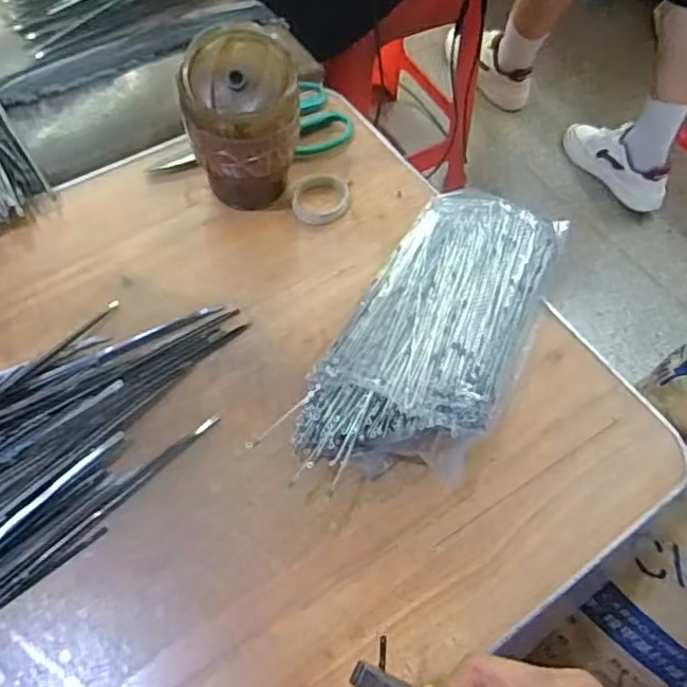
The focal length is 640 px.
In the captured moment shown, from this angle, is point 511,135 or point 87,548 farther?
point 511,135

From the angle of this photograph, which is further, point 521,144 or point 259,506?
point 521,144

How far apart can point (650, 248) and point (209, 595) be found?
131.9 cm

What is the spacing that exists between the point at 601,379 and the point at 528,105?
129.5 centimetres

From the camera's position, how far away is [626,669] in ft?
2.358

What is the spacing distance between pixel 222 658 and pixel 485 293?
0.932ft

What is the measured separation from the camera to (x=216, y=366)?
452 mm

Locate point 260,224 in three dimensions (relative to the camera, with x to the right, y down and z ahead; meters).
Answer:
(-0.068, -0.098, 0.524)

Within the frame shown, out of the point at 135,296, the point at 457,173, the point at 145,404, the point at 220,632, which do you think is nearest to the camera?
the point at 220,632

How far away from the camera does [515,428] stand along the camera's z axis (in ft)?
1.459

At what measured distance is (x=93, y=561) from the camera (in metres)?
0.383

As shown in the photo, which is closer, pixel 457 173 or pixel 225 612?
pixel 225 612

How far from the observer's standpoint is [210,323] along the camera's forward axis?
0.463 m

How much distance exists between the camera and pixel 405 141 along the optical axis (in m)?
1.564

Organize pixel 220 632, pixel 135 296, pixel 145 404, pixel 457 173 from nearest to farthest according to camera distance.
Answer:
pixel 220 632, pixel 145 404, pixel 135 296, pixel 457 173

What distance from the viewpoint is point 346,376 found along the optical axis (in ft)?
1.363

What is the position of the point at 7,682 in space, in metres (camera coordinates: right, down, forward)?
(-0.185, 0.187, 0.350)

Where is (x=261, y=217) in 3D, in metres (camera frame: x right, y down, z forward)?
(-0.068, -0.105, 0.527)

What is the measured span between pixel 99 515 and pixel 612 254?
127.8 centimetres

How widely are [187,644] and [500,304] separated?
290mm

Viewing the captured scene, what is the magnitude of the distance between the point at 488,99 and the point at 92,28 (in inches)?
45.26

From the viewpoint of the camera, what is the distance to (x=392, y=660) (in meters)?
0.371

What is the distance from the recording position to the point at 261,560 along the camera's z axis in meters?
0.388
